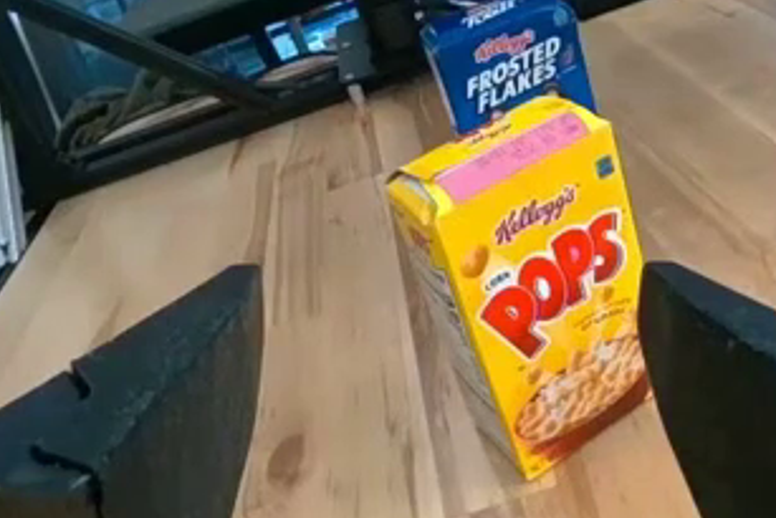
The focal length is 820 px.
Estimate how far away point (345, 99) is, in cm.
76.7
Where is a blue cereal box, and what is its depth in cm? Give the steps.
Location: (501, 49)
Edges: (438, 76), (576, 44)
Size in pixels = sqrt((576 - 438)^2 + (76 - 44)^2) = 142 px
Actual size ≈ 7.3 cm
Depth = focal length * actual size / size in pixels = 820 * 7.3 / 142 = 42.2 cm
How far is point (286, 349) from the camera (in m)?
0.439
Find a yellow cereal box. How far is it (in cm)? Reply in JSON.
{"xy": [511, 216], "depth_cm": 27.2}
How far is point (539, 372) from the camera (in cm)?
29.4
